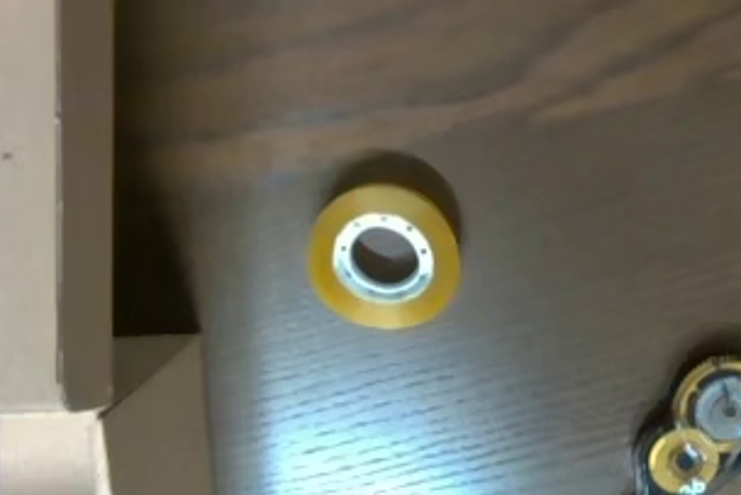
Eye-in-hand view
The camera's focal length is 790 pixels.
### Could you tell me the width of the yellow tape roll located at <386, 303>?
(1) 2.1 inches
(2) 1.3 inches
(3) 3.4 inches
1

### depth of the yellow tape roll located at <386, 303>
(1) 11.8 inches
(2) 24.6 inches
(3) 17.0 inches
1

